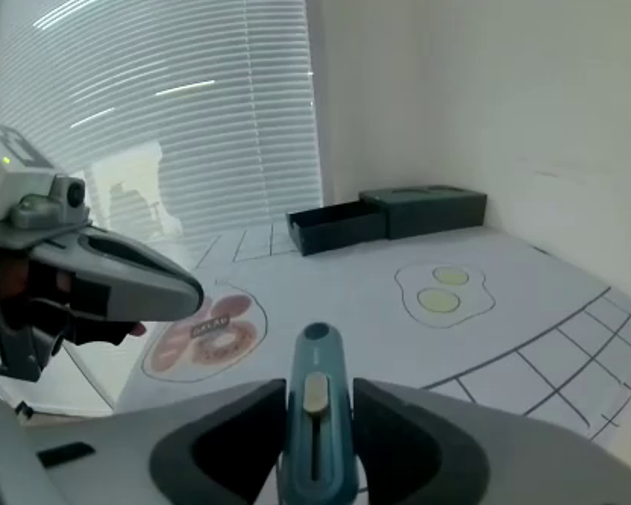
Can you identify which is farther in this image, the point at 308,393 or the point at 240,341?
the point at 240,341

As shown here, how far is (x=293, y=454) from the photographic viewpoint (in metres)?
0.071

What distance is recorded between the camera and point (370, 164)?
0.569 metres

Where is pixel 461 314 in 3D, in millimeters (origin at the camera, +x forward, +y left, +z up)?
(199, -146, -60)

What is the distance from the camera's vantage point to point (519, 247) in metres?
0.302

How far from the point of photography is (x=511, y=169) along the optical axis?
1.077 feet

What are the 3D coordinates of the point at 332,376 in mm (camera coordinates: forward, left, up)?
(104, -9, -62)

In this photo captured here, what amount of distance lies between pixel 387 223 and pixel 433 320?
0.218 metres

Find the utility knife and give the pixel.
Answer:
(316, 451)

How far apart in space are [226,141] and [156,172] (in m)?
0.203

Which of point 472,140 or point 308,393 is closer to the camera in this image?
point 308,393

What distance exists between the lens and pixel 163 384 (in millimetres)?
163

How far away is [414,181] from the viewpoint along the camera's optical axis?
0.598 meters

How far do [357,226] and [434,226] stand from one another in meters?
0.151

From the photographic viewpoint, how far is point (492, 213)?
39.0 cm

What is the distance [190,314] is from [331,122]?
543 millimetres

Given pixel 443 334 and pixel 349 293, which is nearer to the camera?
pixel 443 334

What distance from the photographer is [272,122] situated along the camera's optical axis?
53.5 cm
